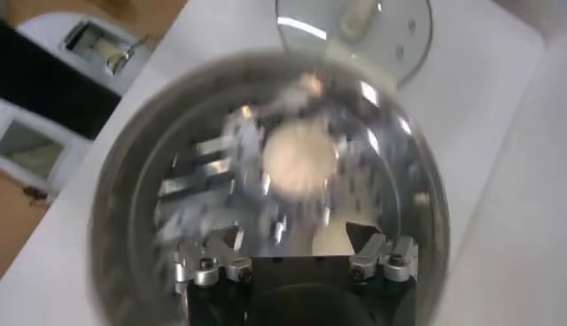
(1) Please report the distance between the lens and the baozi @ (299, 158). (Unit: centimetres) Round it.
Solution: The distance from the camera to the baozi @ (299, 158) comes out to 28 centimetres.
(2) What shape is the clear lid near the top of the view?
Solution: Round
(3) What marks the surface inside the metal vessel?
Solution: It is dotted with many dark spots that look like holes, blurred by motion.
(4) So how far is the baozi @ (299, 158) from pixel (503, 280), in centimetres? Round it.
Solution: distance from the baozi @ (299, 158) to pixel (503, 280) is roughly 47 centimetres
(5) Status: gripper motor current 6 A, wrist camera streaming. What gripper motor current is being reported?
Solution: The gripper motor current is reported as 6 A.
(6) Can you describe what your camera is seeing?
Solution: My gripper is over a shiny metal pot holding pale round items, on a white surface with a clear lid beside it.
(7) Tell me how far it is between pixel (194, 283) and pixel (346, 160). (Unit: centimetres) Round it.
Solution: Pixel (346, 160) lies at a distance from pixel (194, 283) of about 22 centimetres.
